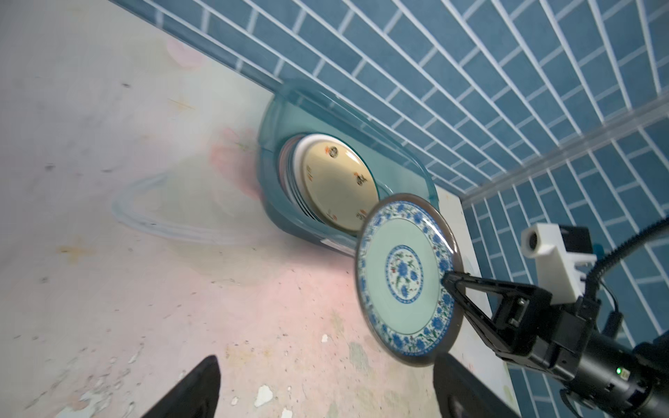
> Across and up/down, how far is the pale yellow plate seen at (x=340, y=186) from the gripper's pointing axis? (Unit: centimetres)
2.2 cm to the right, 3.7 cm down
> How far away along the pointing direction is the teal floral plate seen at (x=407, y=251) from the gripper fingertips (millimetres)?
148 mm
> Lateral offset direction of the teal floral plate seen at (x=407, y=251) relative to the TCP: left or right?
right
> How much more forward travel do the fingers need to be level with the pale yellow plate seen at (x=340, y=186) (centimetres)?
31.4 cm
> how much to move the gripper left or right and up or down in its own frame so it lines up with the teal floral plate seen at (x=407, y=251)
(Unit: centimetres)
8.6 cm to the right, 5.0 cm down
